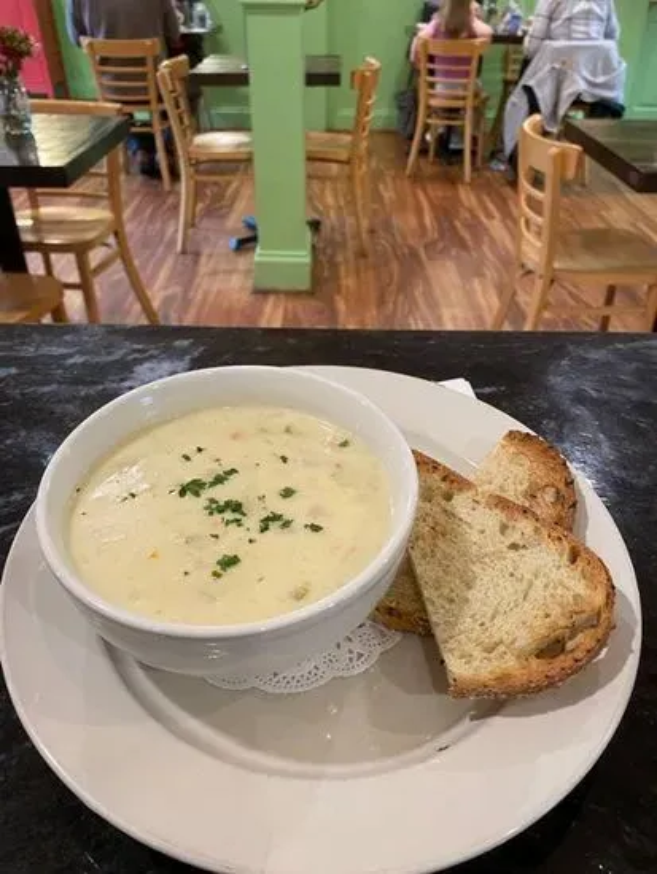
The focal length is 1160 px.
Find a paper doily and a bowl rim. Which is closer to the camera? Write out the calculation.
Paper doily: pixel (322, 665), depth ≈ 46.0 cm
Bowl rim: pixel (234, 628), depth ≈ 40.2 cm
Comparison: 40.2 < 46.0
Closer to the camera: bowl rim
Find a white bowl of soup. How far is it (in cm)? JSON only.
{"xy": [228, 517], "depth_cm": 48.2}
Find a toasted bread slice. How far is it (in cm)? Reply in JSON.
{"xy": [503, 590], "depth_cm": 48.3}
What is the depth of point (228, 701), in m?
0.45
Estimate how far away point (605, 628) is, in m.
0.44
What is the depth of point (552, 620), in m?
0.47
